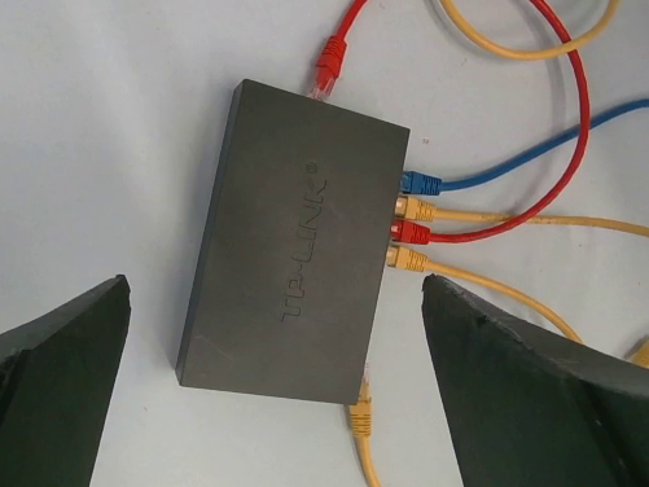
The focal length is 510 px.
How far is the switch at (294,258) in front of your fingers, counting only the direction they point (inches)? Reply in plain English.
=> Looking down the gripper's axis, the fingertips are behind the switch at (294,258) by 2.9 in.
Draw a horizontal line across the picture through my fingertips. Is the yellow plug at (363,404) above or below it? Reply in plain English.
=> In the picture, the yellow plug at (363,404) is below the fingertips.
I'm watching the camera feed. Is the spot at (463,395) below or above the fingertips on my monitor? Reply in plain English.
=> The spot at (463,395) appears below the fingertips in the photo.
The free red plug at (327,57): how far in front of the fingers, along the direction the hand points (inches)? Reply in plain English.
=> Counting only the direction the gripper points, the free red plug at (327,57) is ahead of the jaw tips by 6.8 in.
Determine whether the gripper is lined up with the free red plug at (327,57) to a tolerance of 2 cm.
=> no
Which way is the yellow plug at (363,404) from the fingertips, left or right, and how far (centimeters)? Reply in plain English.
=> Lining my fingers up with the yellow plug at (363,404) takes a sideways move of 5.0 cm to the right.
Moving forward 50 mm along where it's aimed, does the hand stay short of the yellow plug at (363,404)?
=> no
